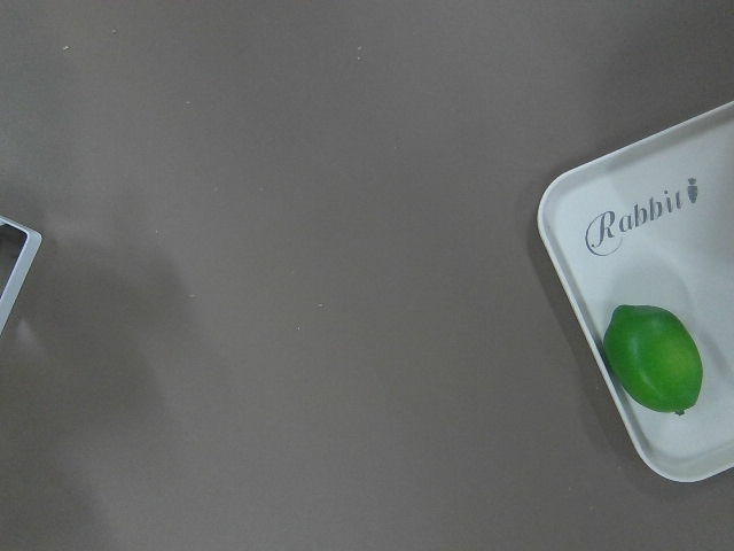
The photo places the point at <318, 218> at a depth of 0.372 m.
The camera's distance to the point at <216, 388> comes out to 0.370 m.
The point at <18, 78> sits 0.382 m from the camera.
In camera coordinates, the point at <595, 519> has a depth of 0.359 m.
Seen from the camera, the point at <602, 525> lies at a depth of 0.359 m.
